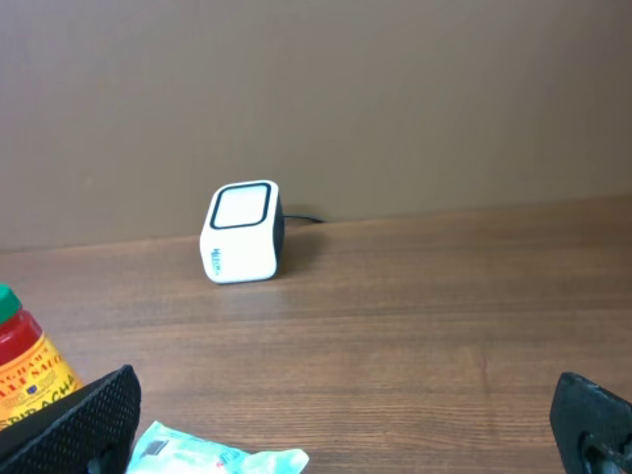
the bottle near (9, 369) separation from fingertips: 234 millimetres
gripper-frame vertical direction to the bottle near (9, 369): down
